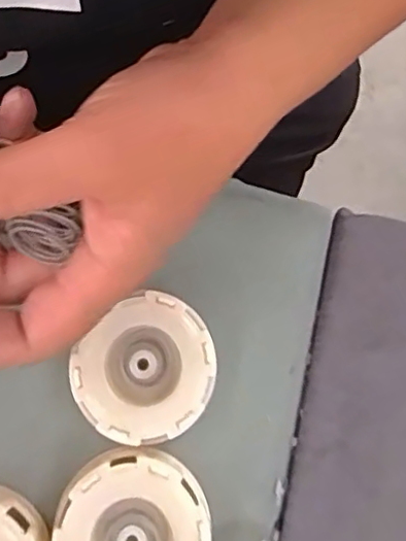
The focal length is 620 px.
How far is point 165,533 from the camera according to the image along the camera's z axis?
0.888ft

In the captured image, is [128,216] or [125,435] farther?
[125,435]

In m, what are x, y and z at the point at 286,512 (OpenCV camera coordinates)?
(0.035, 0.099, 0.291)

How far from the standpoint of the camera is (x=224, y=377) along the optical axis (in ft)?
0.969

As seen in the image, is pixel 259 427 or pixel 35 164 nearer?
pixel 35 164

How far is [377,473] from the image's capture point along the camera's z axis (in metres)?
0.290

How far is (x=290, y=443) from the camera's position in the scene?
0.296m

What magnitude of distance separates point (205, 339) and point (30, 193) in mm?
116

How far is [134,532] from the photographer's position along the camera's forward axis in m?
0.272

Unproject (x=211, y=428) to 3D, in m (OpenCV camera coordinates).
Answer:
(0.003, 0.066, 0.292)

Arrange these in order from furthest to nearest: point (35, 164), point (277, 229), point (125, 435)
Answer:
point (277, 229) → point (125, 435) → point (35, 164)

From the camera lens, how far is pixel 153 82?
0.192m

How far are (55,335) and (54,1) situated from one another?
0.128m

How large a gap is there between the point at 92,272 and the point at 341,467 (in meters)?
0.145

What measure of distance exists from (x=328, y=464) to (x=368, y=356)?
0.159ft

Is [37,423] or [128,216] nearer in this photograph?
[128,216]

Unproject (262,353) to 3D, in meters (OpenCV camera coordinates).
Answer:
(0.027, 0.036, 0.299)

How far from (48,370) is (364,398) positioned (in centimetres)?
14.0

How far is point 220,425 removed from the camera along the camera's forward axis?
292mm

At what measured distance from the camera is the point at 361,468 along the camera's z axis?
28.9 cm

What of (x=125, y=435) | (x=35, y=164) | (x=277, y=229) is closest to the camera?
(x=35, y=164)

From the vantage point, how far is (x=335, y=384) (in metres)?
0.292

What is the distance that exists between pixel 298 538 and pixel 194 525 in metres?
0.048
